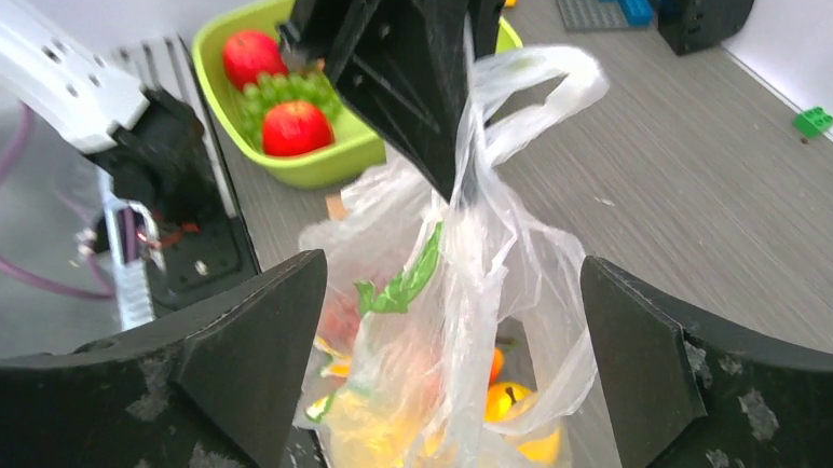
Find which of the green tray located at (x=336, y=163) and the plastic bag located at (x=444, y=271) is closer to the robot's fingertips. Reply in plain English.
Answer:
The nearer one: the plastic bag.
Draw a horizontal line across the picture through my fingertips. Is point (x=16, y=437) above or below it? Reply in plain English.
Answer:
Point (x=16, y=437) appears below the fingertips in the picture.
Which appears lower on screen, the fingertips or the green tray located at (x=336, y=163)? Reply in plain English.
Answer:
In the photo, the fingertips appear lower than the green tray located at (x=336, y=163).
